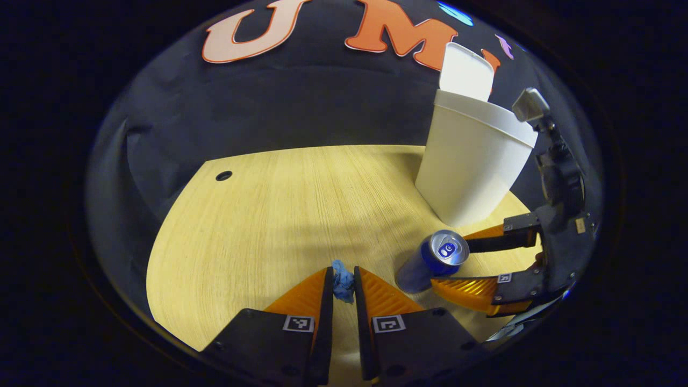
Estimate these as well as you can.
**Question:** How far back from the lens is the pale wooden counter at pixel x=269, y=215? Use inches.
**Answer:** The depth of the pale wooden counter at pixel x=269, y=215 is 13.7 in.

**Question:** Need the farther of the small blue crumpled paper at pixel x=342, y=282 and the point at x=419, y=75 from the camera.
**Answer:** Ranking the small blue crumpled paper at pixel x=342, y=282 and the point at x=419, y=75 by depth, the farther comes out as the point at x=419, y=75.

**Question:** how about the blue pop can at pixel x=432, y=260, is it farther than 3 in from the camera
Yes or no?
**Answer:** yes

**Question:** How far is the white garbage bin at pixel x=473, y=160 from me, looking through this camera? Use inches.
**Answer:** The distance from the camera to the white garbage bin at pixel x=473, y=160 is 9.0 in.

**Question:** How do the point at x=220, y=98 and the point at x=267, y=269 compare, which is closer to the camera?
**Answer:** Comparing the point at x=220, y=98 and the point at x=267, y=269, the smaller distance from the camera belongs to the point at x=267, y=269.

